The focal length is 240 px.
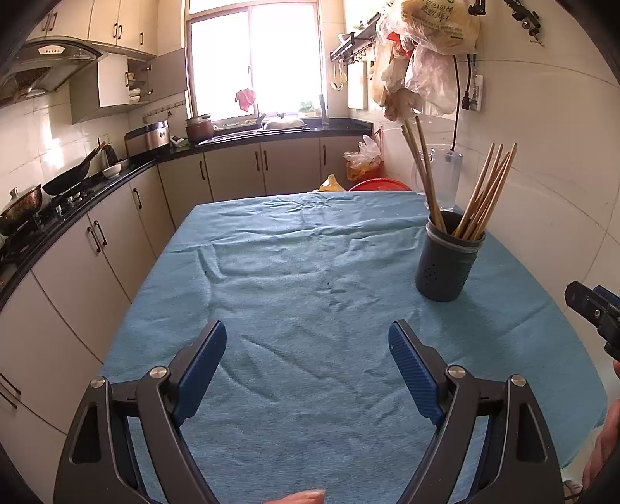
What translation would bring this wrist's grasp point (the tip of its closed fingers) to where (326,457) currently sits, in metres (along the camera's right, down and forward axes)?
(0.015, 0.130, 0.016)

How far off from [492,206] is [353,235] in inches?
9.80

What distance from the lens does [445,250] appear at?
246 millimetres

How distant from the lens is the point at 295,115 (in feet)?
5.608

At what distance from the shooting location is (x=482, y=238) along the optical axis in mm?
231

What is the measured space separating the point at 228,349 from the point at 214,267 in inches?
6.30

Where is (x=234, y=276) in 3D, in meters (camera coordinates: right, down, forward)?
(-0.110, 0.026, 0.343)

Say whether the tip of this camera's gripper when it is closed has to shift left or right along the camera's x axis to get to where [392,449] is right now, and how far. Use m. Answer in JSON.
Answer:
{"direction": "right", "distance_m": 0.072}

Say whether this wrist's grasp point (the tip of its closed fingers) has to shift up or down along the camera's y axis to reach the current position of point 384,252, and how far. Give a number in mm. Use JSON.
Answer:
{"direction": "up", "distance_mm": 44}

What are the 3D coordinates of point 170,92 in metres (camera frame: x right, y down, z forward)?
(-1.151, -1.390, 1.384)

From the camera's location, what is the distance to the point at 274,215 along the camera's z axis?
0.504 m

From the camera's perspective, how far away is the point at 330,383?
0.683 ft

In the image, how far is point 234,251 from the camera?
1.307ft

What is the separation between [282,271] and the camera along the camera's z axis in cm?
35.2

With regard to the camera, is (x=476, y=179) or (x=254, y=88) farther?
(x=254, y=88)

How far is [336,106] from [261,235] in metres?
1.698

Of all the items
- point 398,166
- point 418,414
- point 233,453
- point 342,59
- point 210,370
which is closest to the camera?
point 210,370

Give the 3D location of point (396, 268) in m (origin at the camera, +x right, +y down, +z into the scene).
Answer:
(0.135, 0.015, 0.349)

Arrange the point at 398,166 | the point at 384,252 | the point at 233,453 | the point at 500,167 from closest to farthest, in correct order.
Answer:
the point at 233,453 < the point at 500,167 < the point at 384,252 < the point at 398,166

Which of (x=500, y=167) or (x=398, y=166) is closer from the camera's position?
(x=500, y=167)

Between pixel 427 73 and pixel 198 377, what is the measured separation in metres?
0.886

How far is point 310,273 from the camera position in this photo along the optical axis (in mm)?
346

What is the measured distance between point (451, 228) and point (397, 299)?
0.410 feet

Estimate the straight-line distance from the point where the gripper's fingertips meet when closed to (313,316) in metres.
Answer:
0.153

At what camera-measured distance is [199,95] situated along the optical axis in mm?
1529

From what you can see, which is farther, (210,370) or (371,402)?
(371,402)

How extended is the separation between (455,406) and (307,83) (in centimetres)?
214.4
